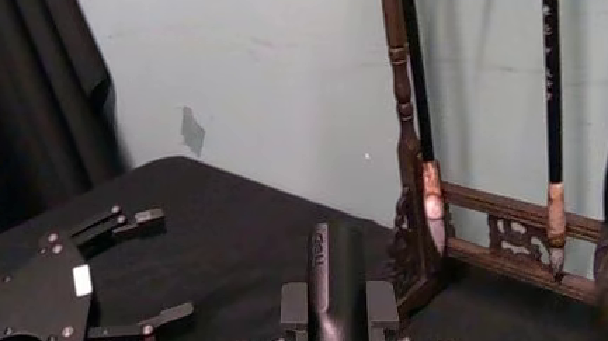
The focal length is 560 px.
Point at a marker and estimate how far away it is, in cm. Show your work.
Location: (340, 310)
Endpoints: (308, 318), (367, 316)
Span in the image = √((367 - 308)² + (318 - 316)²) = 59 px
Real span ≈ 1.6 cm
Distance = focal length · real span / span in the image = 560 · 1.6 / 59 = 15.2 cm
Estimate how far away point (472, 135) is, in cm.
42.6
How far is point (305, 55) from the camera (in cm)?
53.6
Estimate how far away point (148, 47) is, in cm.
77.0
